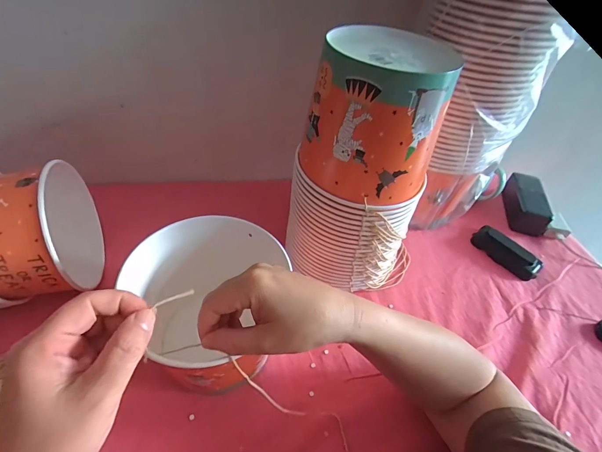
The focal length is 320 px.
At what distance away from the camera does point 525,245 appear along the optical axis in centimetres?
56.5

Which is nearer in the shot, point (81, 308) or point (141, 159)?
point (81, 308)

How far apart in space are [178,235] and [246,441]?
227 millimetres

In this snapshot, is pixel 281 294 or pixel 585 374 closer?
pixel 281 294

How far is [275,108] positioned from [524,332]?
483 millimetres

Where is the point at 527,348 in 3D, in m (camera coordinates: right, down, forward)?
(0.304, 0.165, 0.431)

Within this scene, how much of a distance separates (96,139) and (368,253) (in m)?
0.439

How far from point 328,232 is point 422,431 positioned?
0.241m

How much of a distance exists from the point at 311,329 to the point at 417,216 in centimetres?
36.6

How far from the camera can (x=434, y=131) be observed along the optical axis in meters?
0.321

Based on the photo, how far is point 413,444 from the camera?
337mm

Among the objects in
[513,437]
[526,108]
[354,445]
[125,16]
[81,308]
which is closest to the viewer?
[81,308]

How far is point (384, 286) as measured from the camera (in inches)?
19.05

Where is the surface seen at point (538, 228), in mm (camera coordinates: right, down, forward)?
(438, 5, 592)

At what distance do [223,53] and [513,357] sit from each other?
60.0 centimetres

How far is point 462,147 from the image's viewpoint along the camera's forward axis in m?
0.427

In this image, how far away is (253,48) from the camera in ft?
1.609

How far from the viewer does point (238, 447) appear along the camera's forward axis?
0.325 meters

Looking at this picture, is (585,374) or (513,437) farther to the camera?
(585,374)

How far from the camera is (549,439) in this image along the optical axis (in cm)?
25.3

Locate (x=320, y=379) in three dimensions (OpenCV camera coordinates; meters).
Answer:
(0.023, 0.183, 0.383)

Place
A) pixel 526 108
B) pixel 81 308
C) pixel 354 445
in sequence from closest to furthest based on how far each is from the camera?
pixel 81 308
pixel 354 445
pixel 526 108

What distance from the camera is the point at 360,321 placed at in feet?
0.825
